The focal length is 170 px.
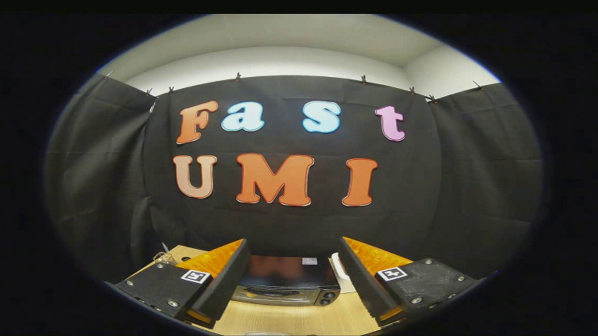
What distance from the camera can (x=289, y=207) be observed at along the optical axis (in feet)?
2.80

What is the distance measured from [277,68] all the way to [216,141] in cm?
87.0

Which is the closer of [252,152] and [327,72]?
[252,152]

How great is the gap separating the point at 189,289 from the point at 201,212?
38.98 inches

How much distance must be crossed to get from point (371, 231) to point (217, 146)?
3.333ft

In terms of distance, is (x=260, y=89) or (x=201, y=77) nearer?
(x=260, y=89)

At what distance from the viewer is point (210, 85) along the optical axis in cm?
89.4

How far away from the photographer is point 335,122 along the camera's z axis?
870 mm

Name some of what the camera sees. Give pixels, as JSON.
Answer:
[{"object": "black cloth wall", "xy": [110, 170]}, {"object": "pale wooden table", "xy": [294, 318]}]

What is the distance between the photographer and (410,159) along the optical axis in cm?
85.9

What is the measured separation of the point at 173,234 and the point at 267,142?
962 millimetres

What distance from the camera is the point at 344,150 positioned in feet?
2.83

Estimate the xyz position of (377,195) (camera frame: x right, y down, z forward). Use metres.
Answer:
(0.423, 0.161, 0.851)

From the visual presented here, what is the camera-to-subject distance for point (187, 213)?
0.87m

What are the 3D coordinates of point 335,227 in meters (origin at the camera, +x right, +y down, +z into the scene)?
(0.194, 0.357, 0.846)

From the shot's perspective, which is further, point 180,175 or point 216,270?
point 180,175

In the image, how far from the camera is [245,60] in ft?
3.84

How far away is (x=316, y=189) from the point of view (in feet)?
2.80
